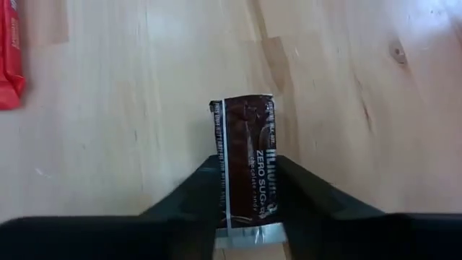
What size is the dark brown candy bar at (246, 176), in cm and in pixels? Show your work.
Real span ≈ 4.6 cm
Endpoints: (241, 96), (250, 226)
Apparent span = √((250 - 241)² + (226 - 96)²) = 130 px
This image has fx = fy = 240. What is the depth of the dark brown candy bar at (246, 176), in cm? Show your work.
Distance from the camera = focal length × real span / apparent span = 240 × 4.6 / 130 = 8.5 cm
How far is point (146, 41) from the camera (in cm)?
10.8
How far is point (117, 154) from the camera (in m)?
0.098
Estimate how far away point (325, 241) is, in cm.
6.2
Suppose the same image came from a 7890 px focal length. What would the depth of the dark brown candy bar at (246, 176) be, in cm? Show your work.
Distance from the camera = focal length × real span / apparent span = 7890 × 4.6 / 130 = 279.2 cm
